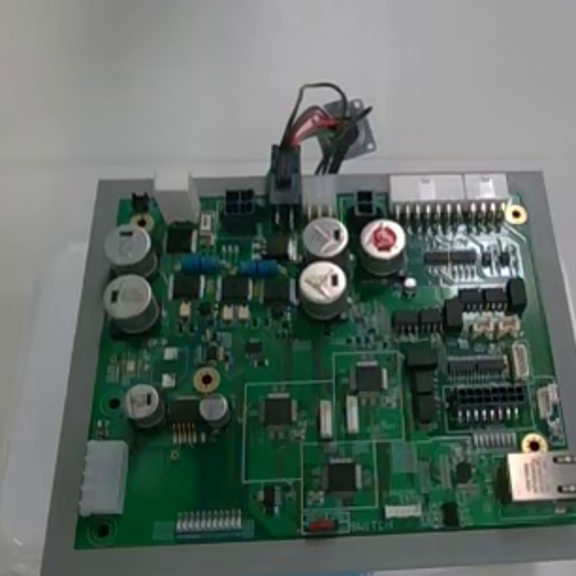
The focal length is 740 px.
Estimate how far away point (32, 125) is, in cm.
50.6
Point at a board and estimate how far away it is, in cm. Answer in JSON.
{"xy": [413, 416], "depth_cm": 27.1}
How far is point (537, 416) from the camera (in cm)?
27.3
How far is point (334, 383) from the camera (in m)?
0.28
